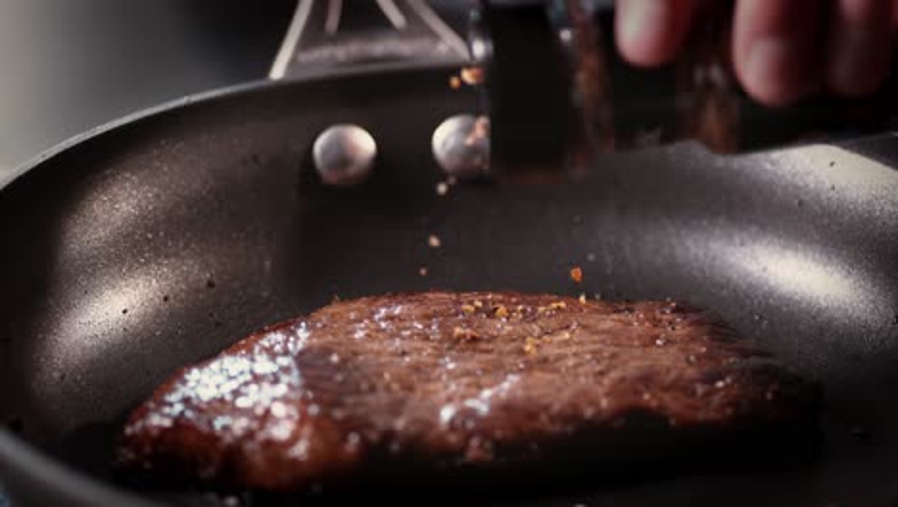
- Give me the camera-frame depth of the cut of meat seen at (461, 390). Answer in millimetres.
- Looks like 385 millimetres.
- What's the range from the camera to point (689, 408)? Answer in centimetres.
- I'd estimate 39.0 centimetres.
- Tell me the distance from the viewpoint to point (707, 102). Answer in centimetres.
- Somewhere near 36.0 centimetres.
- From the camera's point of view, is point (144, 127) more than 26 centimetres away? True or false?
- True.
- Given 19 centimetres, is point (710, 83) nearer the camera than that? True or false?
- False.
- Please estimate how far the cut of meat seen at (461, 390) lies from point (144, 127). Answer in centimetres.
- 13.8 centimetres or so.
